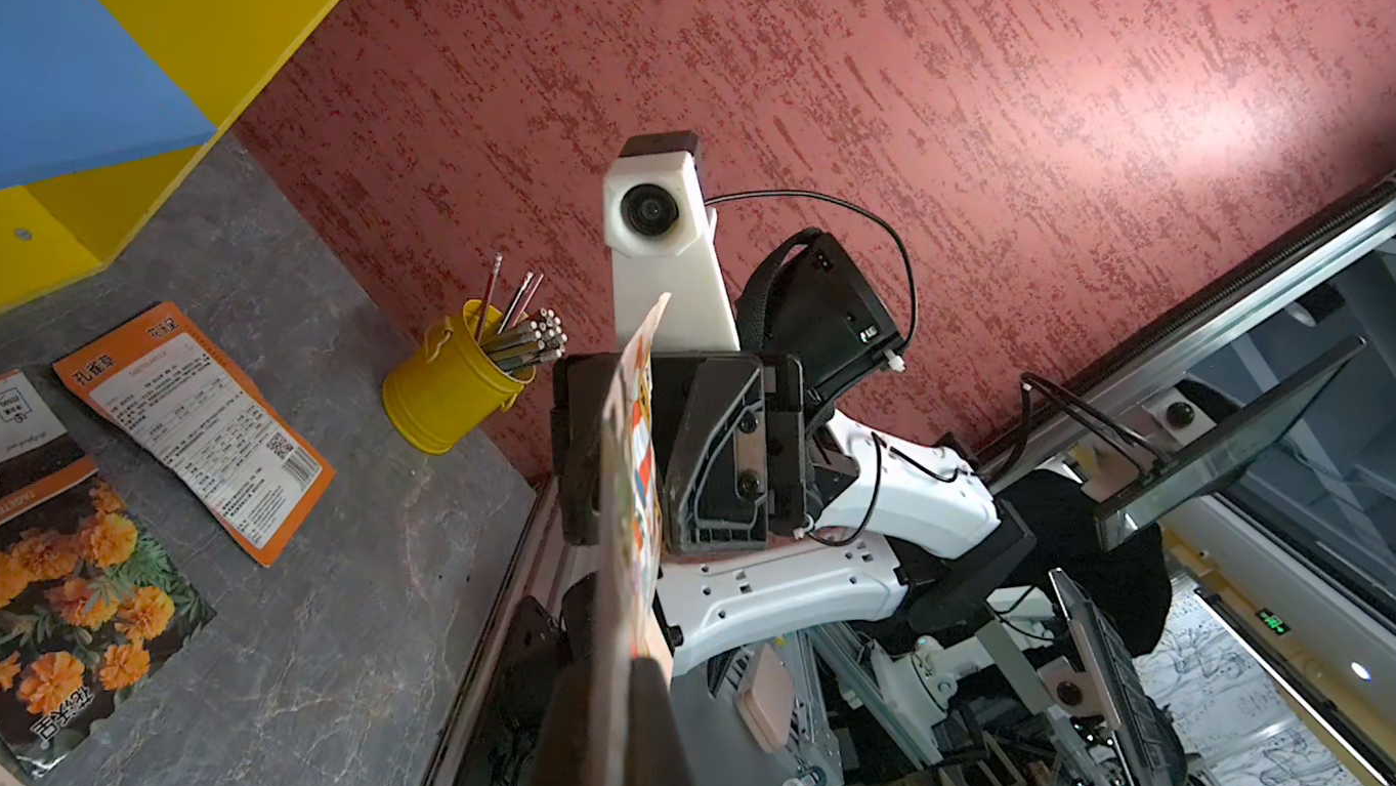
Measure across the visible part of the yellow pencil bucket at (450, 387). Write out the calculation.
Actual span ~ 8.7 cm
Edge pixels: (423, 344), (479, 423)
Span in pixels = sqrt((479 - 423)**2 + (423 - 344)**2) = 97 px
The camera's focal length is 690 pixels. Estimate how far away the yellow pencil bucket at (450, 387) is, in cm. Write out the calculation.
Distance = focal length * actual span / span in pixels = 690 * 8.7 / 97 = 61.9 cm
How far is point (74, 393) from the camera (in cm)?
41.7
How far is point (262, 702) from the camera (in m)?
0.401
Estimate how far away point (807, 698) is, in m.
0.997
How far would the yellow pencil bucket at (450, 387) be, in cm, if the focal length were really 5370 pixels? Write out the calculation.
Distance = focal length * actual span / span in pixels = 5370 * 8.7 / 97 = 481.6 cm
